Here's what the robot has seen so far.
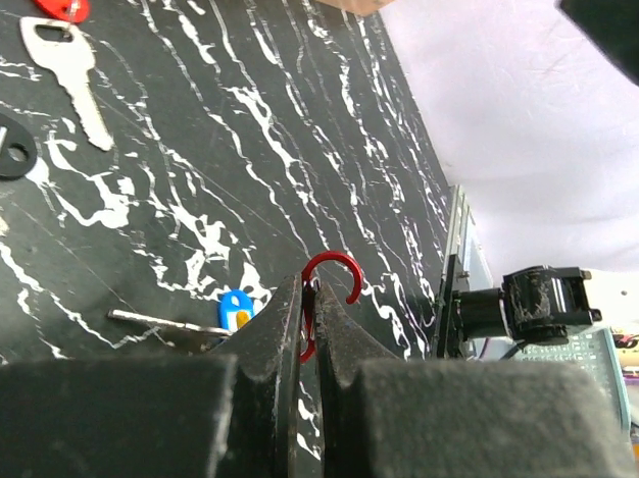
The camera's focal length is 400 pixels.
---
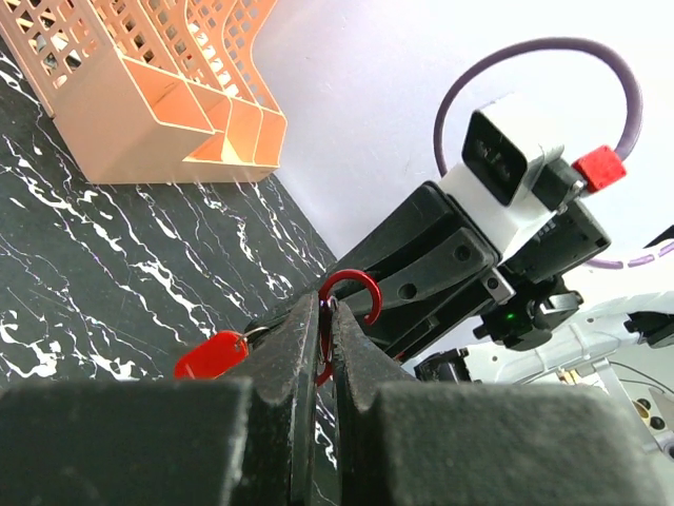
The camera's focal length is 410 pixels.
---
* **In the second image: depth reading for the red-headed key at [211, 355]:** 0.193 m.
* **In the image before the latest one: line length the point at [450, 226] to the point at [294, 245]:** 0.430 m.
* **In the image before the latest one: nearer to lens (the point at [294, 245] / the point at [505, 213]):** The point at [294, 245].
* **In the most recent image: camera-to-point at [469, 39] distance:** 0.635 m.
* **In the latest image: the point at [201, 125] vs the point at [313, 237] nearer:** The point at [201, 125].
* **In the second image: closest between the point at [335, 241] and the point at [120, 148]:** The point at [120, 148].
